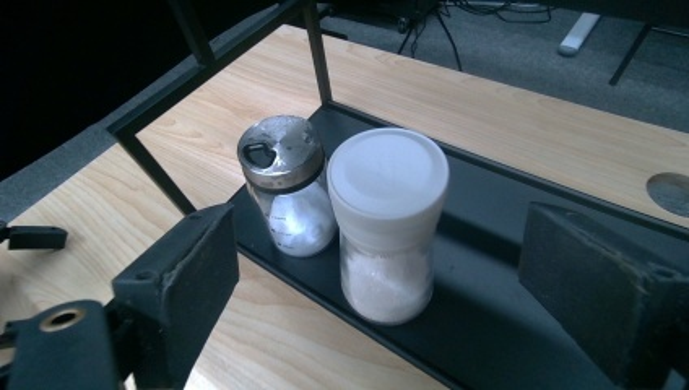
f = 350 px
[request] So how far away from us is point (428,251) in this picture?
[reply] ~202 mm.
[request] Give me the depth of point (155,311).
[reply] ~61 mm.
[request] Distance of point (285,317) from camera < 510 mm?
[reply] Yes.
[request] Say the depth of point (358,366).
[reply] ~250 mm.
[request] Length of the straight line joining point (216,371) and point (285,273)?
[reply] ~84 mm.
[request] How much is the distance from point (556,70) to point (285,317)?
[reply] ~1679 mm.
